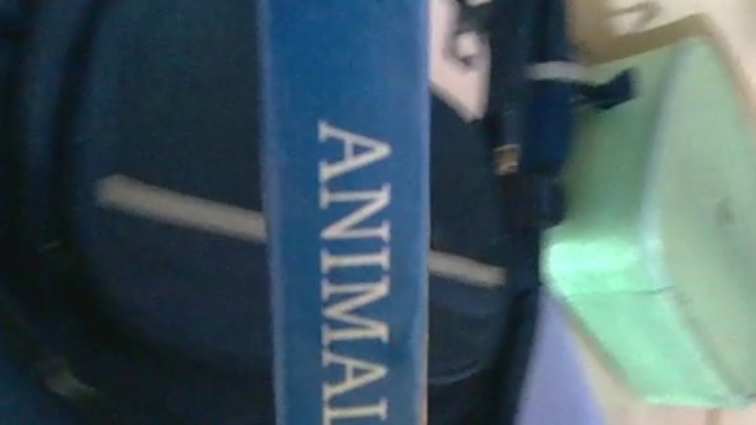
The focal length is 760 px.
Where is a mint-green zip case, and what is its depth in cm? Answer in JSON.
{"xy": [674, 241], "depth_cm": 52.2}
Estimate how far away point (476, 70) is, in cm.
44.3
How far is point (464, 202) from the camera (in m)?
0.402
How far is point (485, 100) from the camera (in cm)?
45.0
